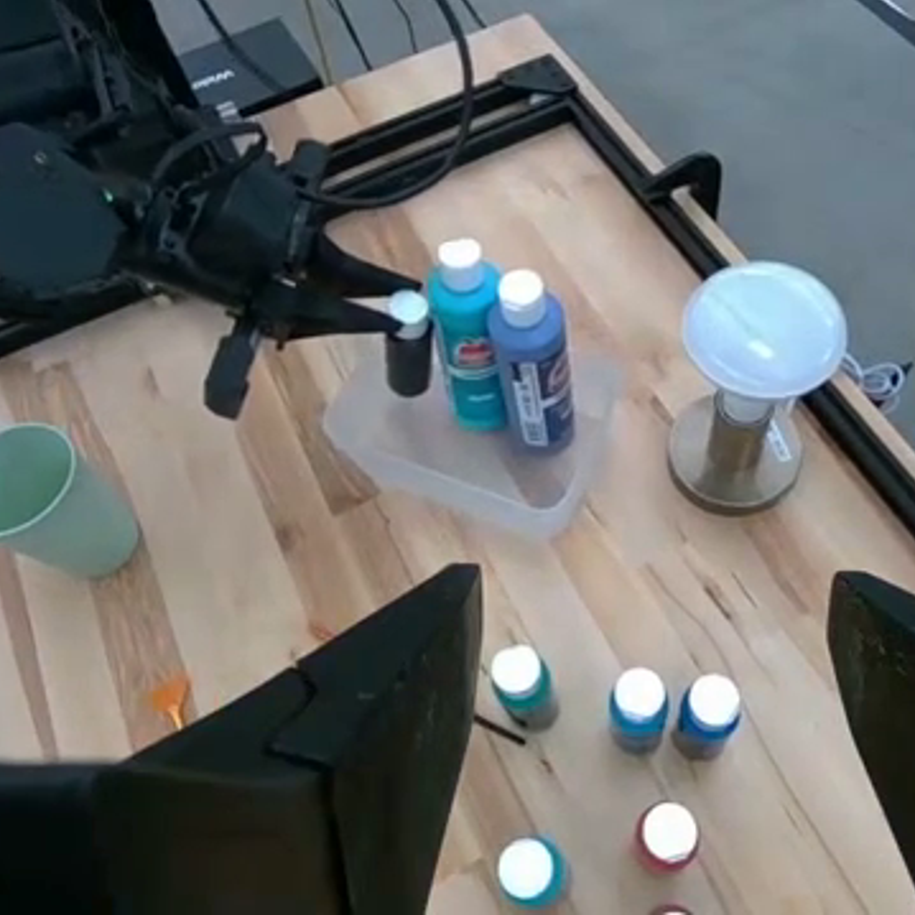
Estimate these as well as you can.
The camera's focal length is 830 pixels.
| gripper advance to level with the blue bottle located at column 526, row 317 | 404 mm. |
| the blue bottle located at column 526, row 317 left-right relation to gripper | Left. |
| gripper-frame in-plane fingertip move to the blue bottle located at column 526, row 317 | 46 mm left, 40 mm down. |
